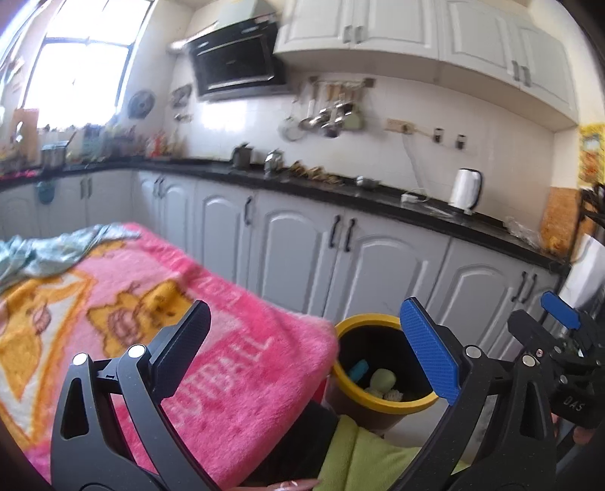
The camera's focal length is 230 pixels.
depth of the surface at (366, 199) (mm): 777
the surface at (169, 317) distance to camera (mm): 329
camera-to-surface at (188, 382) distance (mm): 225
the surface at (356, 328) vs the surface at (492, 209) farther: surface at (492, 209)
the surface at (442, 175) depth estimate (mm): 1106
